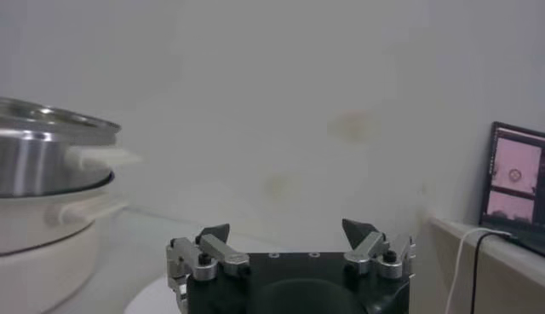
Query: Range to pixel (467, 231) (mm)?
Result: ~578 mm
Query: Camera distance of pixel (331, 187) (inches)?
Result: ~27.2 in
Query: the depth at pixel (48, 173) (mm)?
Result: ~280 mm
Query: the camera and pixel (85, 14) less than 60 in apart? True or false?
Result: true
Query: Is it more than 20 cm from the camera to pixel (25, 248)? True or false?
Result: true
